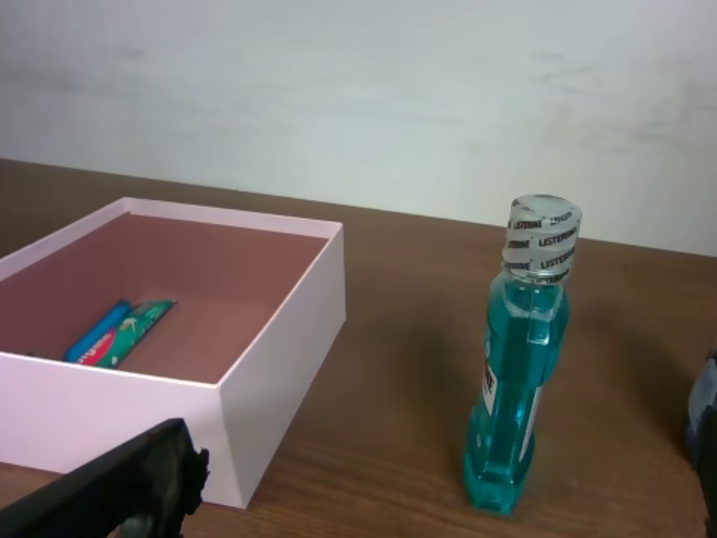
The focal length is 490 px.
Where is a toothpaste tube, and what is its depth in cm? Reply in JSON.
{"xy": [106, 353], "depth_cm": 34.9}
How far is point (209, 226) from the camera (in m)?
0.388
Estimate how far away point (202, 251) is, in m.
0.405
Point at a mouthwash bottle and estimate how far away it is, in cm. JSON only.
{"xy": [528, 307], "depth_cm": 21.2}
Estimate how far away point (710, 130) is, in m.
0.526
